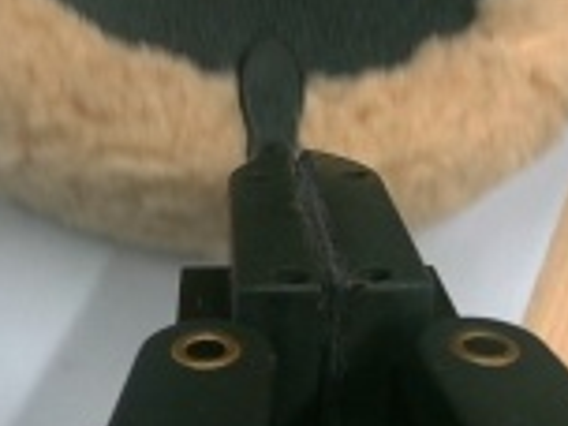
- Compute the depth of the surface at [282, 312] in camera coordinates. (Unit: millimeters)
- Approximately 74 mm
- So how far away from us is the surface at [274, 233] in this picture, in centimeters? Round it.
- Approximately 8 cm
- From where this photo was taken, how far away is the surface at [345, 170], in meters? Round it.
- Approximately 0.10 m
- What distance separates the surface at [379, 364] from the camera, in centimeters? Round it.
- Approximately 8 cm
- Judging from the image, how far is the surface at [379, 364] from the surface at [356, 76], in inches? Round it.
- Approximately 2 in
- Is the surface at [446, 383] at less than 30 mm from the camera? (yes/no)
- No
